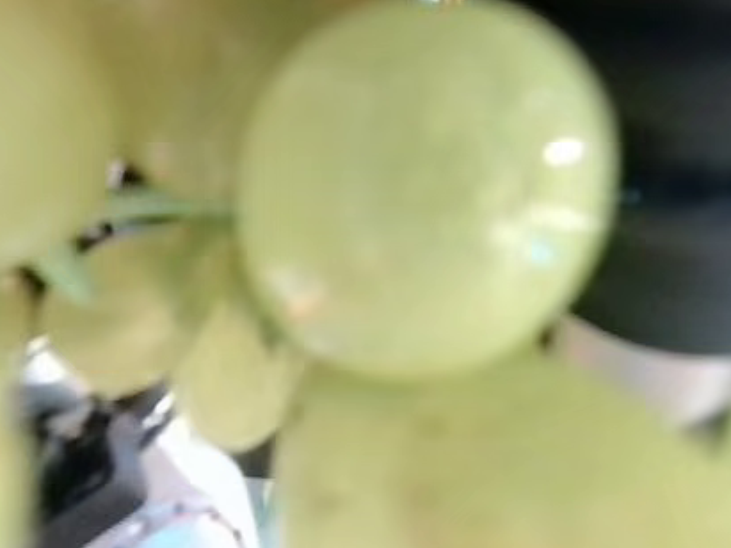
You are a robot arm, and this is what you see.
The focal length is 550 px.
<question>Give the depth of point column 257, row 306 relative to the camera. [centimetres]</question>
<answer>It's 6.3 centimeters away.</answer>
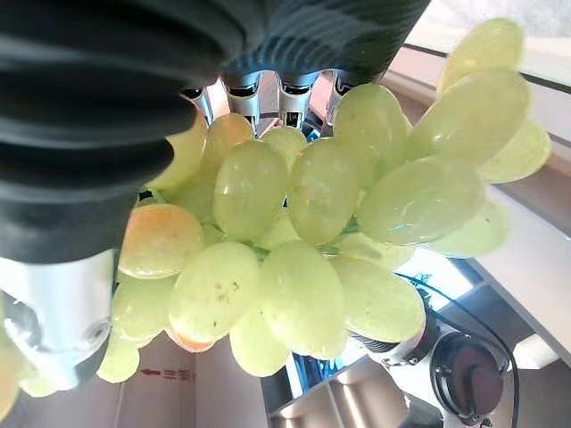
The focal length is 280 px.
<question>Give the depth of point column 357, row 194 relative to the camera. [centimetres]</question>
<answer>It's 7.0 centimeters away.</answer>
